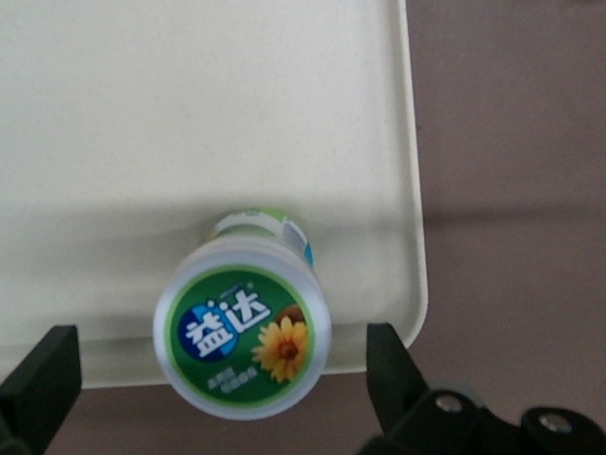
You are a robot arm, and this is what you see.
up/down move to align with the green gum at <242, 343> (tool frame) (m; count down as positive):
0.002
distance, fingertips to the cream-beige tray at <101, 47> (m):
0.142
the green gum at <242, 343> left-right offset (m; count right as positive):
0.005
